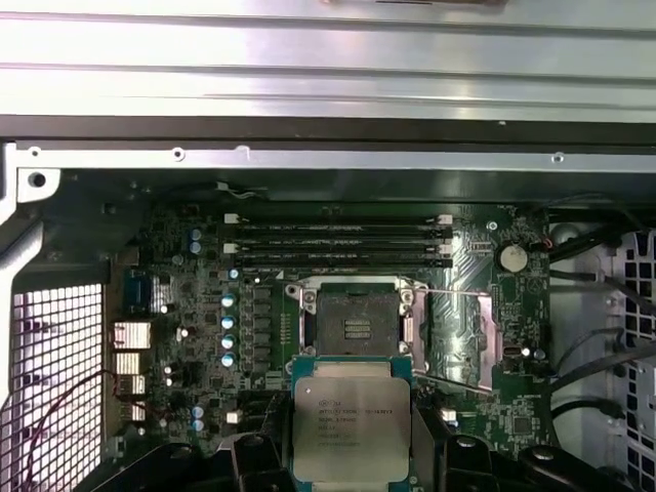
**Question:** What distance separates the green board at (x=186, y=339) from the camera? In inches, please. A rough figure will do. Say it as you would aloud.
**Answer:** Eleven inches.

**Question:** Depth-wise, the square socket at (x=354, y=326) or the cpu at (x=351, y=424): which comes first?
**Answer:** The cpu.

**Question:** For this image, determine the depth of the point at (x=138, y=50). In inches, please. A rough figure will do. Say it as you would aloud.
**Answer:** Twelve inches.

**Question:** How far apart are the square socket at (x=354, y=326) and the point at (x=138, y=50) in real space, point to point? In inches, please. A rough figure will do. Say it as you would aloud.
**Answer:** Eleven inches.

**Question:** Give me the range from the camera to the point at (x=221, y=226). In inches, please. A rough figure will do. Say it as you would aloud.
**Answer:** Twelve inches.

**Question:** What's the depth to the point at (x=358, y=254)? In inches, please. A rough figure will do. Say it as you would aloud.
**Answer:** Twelve inches.

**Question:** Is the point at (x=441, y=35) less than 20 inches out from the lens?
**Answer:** Yes.

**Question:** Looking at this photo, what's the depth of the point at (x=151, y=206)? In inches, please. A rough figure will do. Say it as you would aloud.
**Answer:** Eleven inches.

